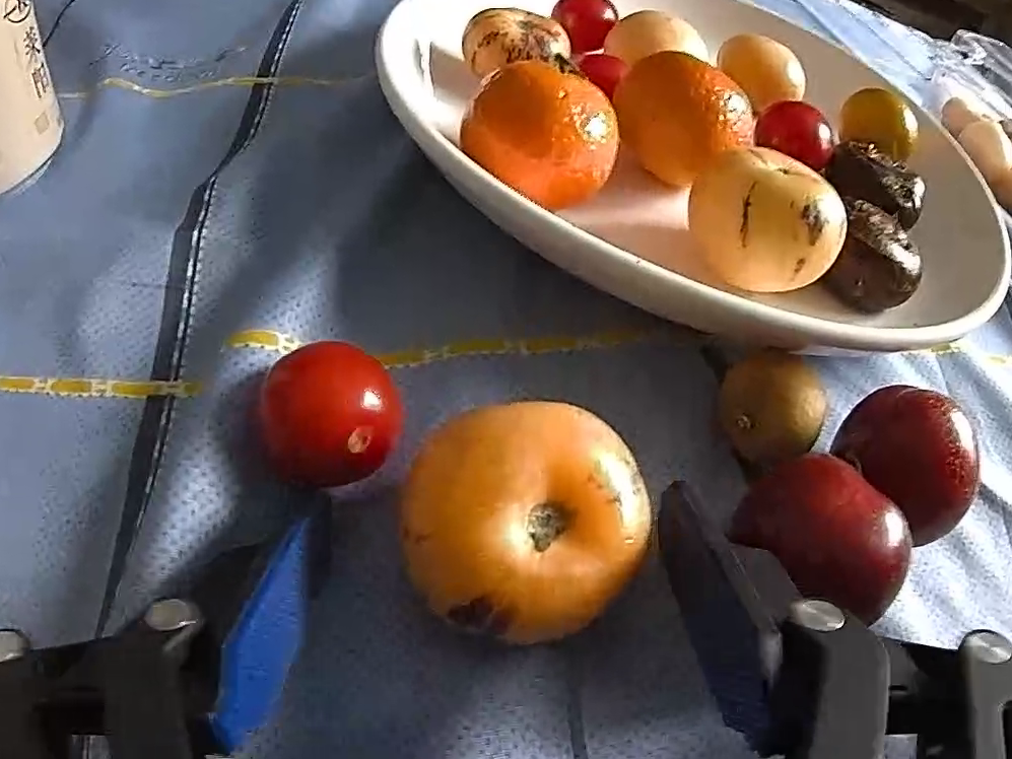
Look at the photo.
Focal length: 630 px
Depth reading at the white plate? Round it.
14 cm
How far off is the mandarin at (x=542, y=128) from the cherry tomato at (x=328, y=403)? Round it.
9 cm
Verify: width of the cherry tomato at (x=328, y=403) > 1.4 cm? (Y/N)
Y
